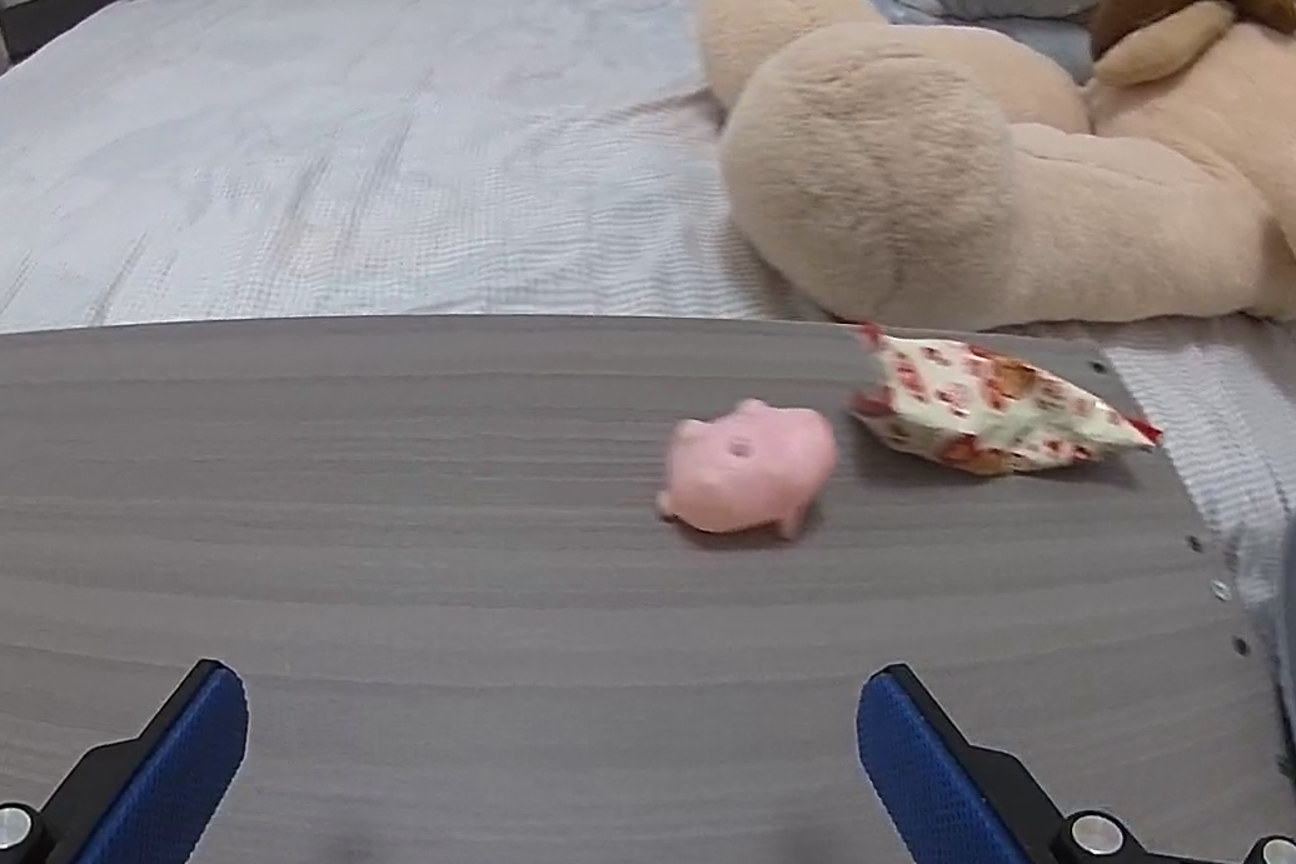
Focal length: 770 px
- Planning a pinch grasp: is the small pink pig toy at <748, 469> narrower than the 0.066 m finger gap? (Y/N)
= Y.
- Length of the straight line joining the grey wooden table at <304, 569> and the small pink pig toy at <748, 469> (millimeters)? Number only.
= 127
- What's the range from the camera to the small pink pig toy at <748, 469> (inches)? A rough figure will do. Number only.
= 8
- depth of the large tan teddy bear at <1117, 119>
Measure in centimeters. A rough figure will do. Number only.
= 57
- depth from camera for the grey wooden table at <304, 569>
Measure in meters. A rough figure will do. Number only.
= 0.21
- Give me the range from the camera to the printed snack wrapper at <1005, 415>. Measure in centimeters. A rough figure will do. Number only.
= 22
